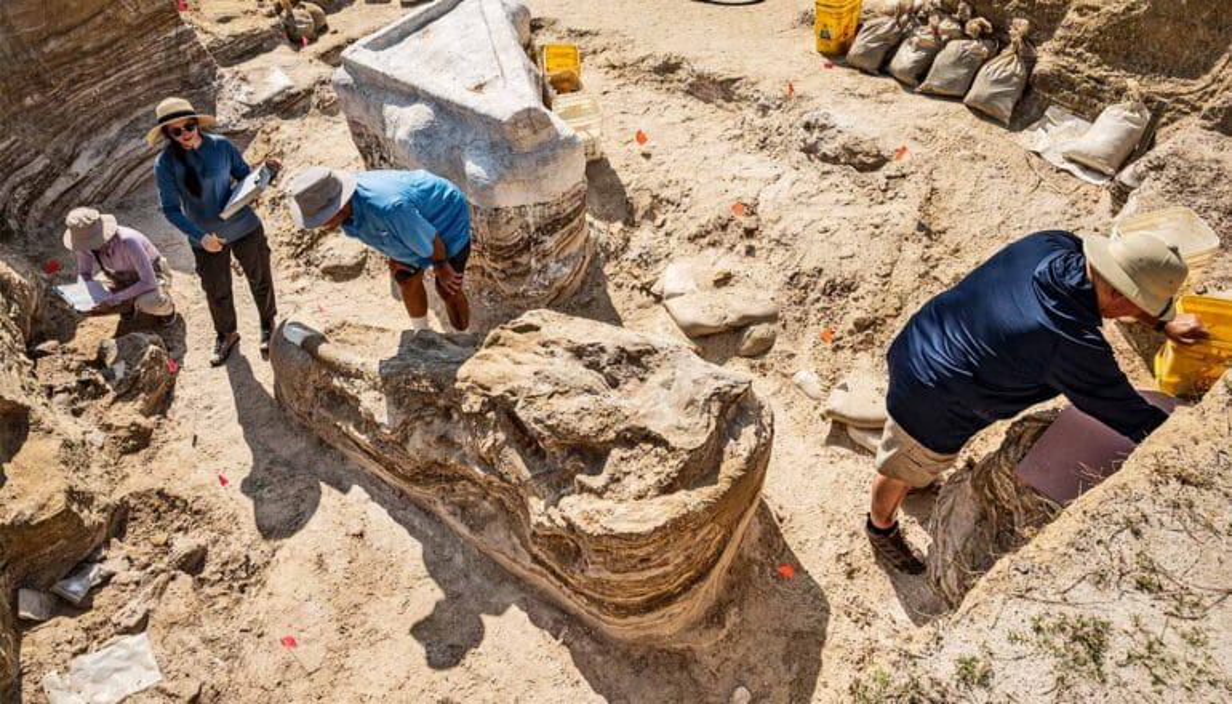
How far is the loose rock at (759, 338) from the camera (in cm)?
477.3
